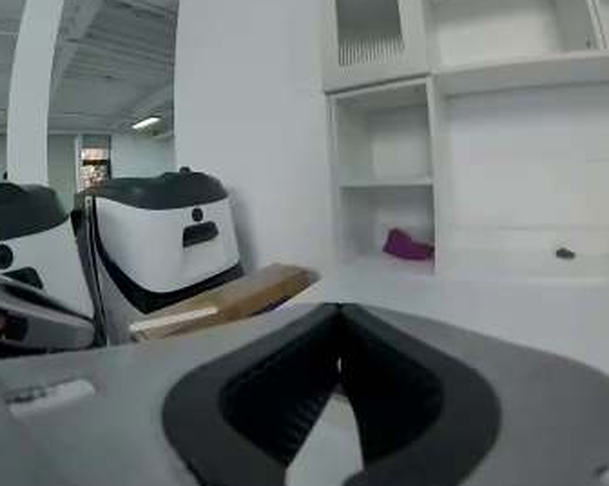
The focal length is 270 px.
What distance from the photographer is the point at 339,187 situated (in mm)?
722

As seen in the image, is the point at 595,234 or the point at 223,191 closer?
the point at 595,234

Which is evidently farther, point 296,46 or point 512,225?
point 296,46

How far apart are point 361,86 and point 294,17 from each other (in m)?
0.635

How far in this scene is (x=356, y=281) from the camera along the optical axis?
0.696 meters

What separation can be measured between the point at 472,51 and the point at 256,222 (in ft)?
3.652

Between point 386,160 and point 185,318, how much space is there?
768mm

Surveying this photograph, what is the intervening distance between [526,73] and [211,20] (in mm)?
1593

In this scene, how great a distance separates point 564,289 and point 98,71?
453.8 cm

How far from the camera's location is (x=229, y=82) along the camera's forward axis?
1.202 metres

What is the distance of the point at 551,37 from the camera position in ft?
1.406

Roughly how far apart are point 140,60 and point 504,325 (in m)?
3.928

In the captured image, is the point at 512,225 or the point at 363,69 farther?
the point at 512,225

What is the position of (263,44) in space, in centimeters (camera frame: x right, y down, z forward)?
(-21.1, -86.6, 101.3)

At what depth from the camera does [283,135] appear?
1068 mm

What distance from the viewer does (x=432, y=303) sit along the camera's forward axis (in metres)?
0.542

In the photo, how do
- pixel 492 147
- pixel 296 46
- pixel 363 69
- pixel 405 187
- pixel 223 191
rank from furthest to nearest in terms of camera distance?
pixel 223 191 → pixel 296 46 → pixel 405 187 → pixel 492 147 → pixel 363 69

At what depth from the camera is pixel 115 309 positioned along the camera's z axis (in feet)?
3.124

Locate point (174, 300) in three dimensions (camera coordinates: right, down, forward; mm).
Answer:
(-452, 213, 965)

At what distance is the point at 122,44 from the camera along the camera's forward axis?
7.089ft

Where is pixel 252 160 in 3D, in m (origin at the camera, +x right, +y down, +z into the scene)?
(-0.244, -0.368, 1.218)

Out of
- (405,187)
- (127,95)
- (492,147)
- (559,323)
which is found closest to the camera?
(559,323)

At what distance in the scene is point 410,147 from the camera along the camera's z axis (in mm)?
790
